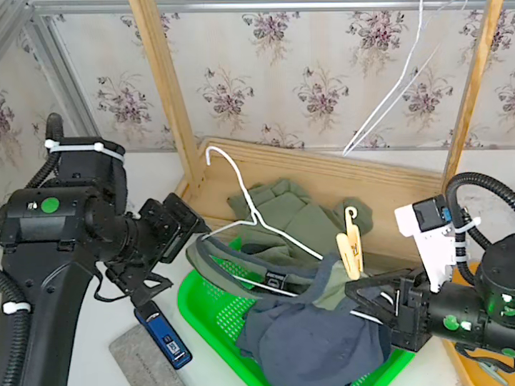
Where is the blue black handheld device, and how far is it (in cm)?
(179, 358), 88.3 cm
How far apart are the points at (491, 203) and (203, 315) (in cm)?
64.2
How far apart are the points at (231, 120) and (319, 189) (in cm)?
26.4
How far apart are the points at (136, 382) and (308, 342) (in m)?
0.293
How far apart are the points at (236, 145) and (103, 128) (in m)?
0.313
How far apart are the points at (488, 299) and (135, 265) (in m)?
0.403
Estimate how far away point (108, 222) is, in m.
0.511
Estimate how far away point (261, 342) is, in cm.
82.2
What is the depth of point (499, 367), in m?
0.510
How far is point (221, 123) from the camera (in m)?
1.214
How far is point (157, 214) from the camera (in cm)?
63.8
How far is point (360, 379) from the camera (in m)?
0.885
